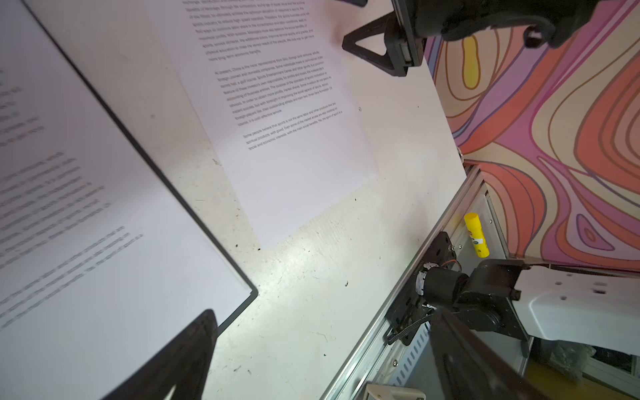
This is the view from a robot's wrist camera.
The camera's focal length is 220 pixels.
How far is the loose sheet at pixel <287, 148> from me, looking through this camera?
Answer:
27.0 centimeters
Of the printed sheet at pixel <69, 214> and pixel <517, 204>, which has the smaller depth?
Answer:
the printed sheet at pixel <69, 214>
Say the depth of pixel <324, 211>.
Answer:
29.6 centimeters
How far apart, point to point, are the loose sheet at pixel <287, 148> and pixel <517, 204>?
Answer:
56.1 centimeters
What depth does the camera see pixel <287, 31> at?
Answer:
27.4 centimeters
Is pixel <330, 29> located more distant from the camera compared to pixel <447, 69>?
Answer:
nope
